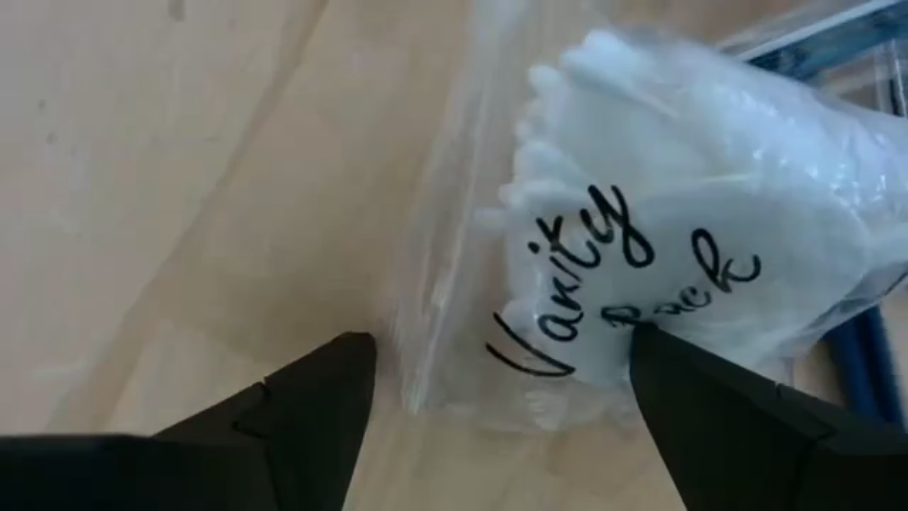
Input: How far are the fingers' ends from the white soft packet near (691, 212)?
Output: The gap is 5.0 cm.
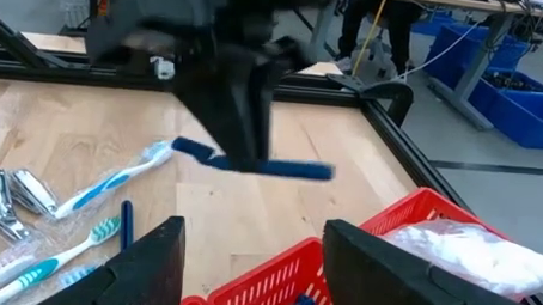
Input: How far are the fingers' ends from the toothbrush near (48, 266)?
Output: The gap is 25.4 cm.
